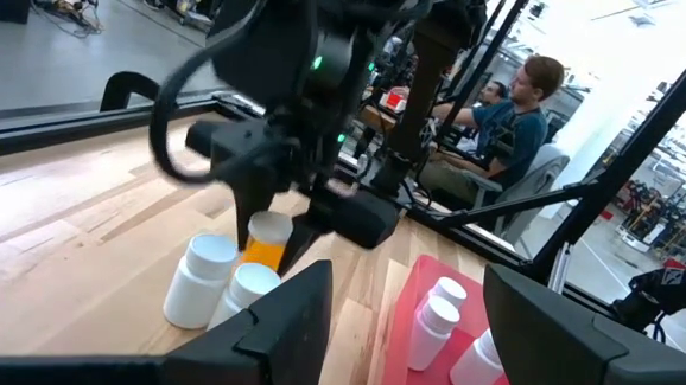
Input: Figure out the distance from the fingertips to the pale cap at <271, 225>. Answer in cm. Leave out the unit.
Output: 24.5
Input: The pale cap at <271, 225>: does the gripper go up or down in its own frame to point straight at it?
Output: down
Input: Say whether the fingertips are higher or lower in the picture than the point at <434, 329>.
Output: higher
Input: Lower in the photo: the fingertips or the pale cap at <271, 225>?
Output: the fingertips
